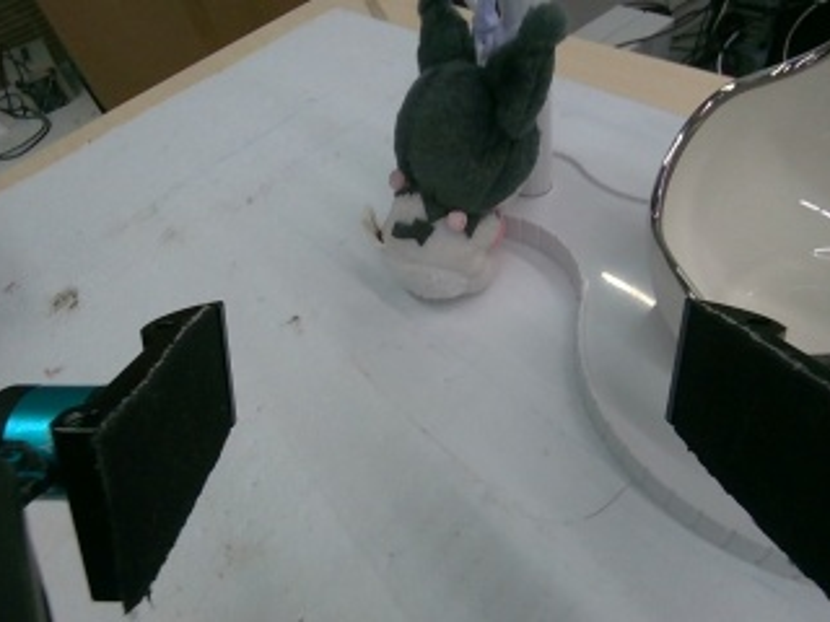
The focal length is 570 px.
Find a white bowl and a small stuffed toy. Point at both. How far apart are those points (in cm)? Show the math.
White bowl: at (797, 206), depth ~ 21.6 cm
Small stuffed toy: at (465, 123), depth ~ 21.1 cm
Difference across the image ~ 13.2 cm
Depth difference = 21.6 - 21.1 = 0.5 cm
Distance = sqrt(difference across the image**2 + depth difference**2) = sqrt(13.2**2 + 0.5**2) = 13.2 cm
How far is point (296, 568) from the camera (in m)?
0.206
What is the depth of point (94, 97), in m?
1.822
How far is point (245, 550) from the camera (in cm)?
21.4
